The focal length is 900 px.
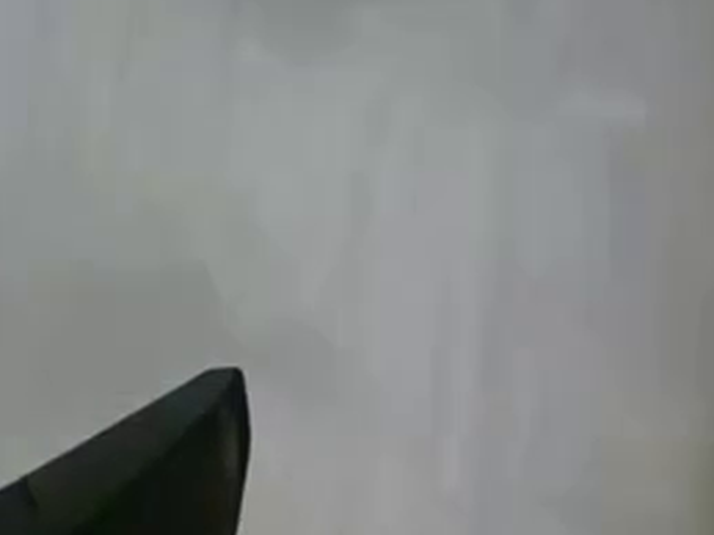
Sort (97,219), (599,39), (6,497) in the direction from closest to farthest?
(6,497), (97,219), (599,39)

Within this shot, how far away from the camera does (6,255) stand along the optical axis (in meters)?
0.27

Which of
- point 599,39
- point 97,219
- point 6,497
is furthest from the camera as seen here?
point 599,39

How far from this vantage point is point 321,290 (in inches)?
11.52

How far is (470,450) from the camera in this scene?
0.30 m

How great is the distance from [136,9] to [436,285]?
129mm

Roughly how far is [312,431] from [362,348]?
0.03 metres

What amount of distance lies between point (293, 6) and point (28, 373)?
0.14 meters

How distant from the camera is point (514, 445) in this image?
0.30 m

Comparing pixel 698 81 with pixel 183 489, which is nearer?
pixel 183 489

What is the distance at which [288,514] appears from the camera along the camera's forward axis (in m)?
0.29

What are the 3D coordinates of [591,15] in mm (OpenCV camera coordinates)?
(84, -90, 317)

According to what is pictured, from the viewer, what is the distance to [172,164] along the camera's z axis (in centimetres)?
28.5

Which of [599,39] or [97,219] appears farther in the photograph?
[599,39]

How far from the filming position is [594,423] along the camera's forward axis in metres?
0.31

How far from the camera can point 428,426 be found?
297mm

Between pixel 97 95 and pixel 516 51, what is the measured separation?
0.14 metres

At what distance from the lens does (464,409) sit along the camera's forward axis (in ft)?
0.98

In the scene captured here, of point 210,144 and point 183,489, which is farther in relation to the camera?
point 210,144

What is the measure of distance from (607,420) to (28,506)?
0.27 meters

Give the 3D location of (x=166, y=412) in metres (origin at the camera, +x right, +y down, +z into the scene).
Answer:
(-0.020, 0.015, 0.095)

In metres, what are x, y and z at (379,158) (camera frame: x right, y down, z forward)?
(0.008, -0.036, 0.299)

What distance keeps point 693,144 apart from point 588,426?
4.34 inches
